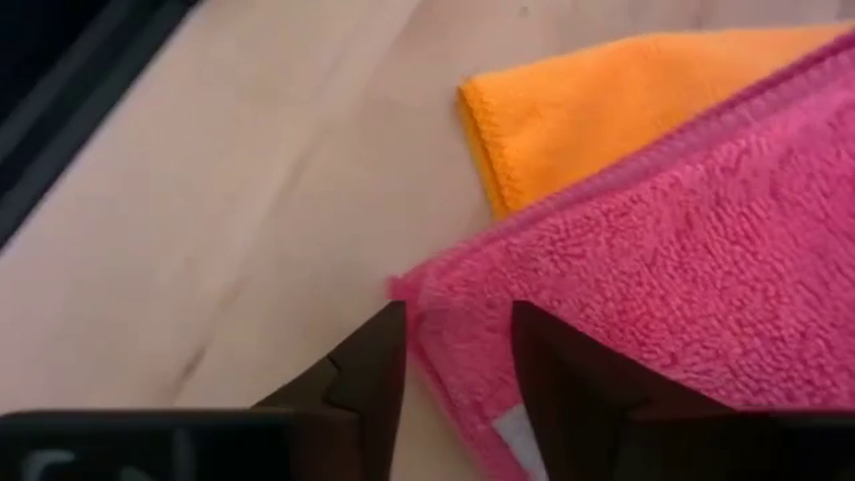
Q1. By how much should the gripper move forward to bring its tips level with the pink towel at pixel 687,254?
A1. 6 mm

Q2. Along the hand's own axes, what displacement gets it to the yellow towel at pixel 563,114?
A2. Right: 30 mm, up: 47 mm, forward: 37 mm

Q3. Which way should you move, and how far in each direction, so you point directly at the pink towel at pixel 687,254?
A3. Right: 56 mm, up: 14 mm

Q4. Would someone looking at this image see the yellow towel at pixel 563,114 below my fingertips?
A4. No

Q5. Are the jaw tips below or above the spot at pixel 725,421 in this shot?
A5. Above

